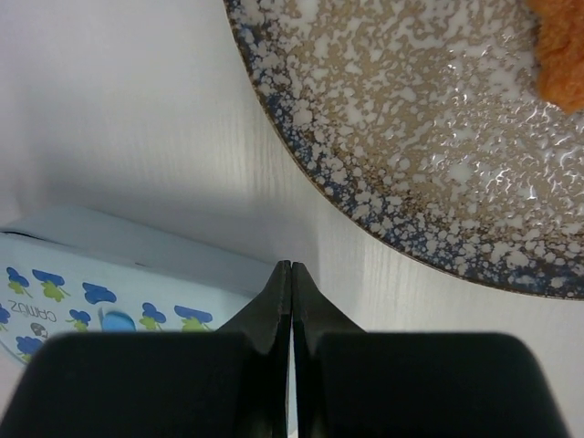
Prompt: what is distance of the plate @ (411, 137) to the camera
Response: Roughly 15 cm.

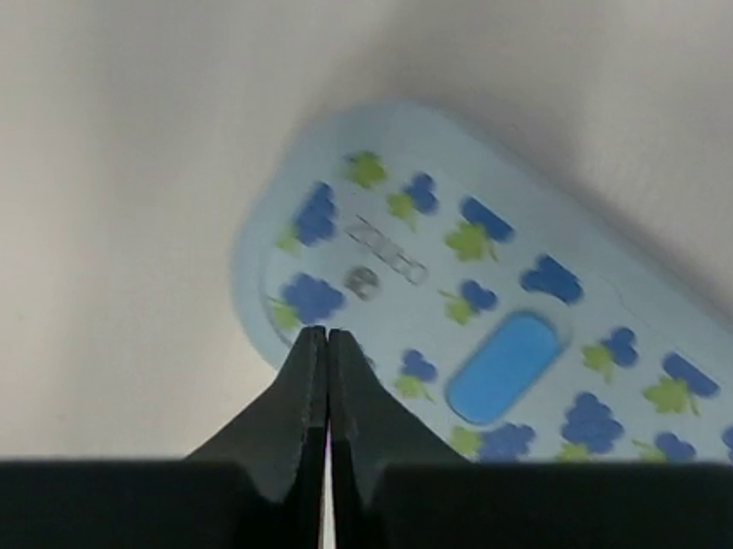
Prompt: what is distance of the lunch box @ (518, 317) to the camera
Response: Roughly 20 cm.

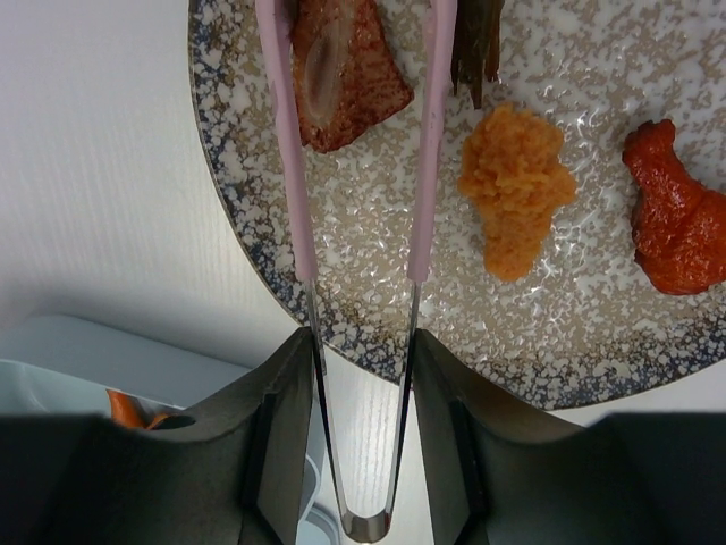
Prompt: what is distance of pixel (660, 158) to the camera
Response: Roughly 16 cm.

